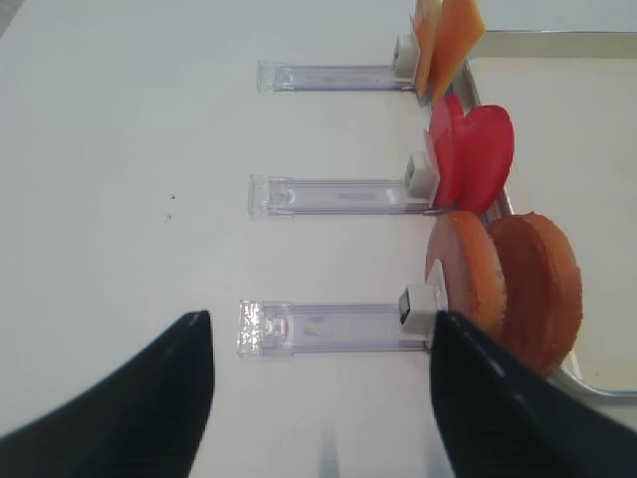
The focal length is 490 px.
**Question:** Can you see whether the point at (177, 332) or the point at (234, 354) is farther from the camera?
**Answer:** Of the point at (177, 332) and the point at (234, 354), the one with the larger depth is the point at (234, 354).

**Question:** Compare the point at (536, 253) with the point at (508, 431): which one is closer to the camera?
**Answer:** Of the point at (536, 253) and the point at (508, 431), nearest the camera position is the point at (508, 431).

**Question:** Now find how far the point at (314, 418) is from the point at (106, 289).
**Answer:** The actual distance between the point at (106, 289) and the point at (314, 418) is close to 6.7 inches.

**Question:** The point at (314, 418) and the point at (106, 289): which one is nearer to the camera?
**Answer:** Between the point at (314, 418) and the point at (106, 289), the one that comes first in depth is the point at (314, 418).

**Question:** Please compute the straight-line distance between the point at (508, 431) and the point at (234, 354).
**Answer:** Going straight from the point at (508, 431) to the point at (234, 354) covers 10.4 inches.

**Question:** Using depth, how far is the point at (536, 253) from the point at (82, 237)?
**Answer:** In the real scene, the point at (536, 253) and the point at (82, 237) are separated by 12.4 inches, point to point.

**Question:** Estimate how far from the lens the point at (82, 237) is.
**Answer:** Relative to the camera, the point at (82, 237) sits at a depth of 14.6 inches.

